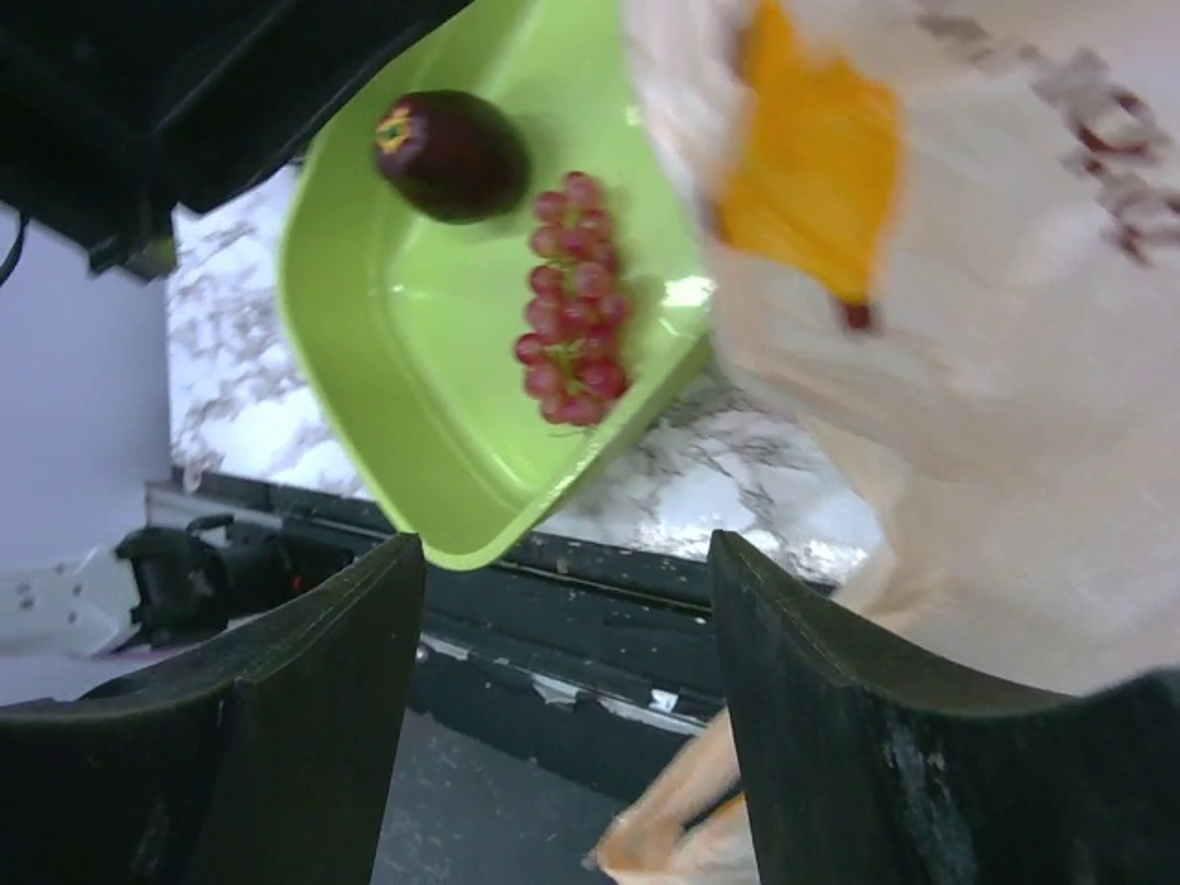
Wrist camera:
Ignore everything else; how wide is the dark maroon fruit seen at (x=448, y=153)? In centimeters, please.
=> 8.4 centimeters
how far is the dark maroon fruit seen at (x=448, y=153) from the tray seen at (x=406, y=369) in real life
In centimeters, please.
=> 16.2 centimeters
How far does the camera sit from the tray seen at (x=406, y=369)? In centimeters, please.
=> 50.2 centimeters
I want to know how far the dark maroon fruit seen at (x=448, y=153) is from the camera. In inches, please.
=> 15.3 inches
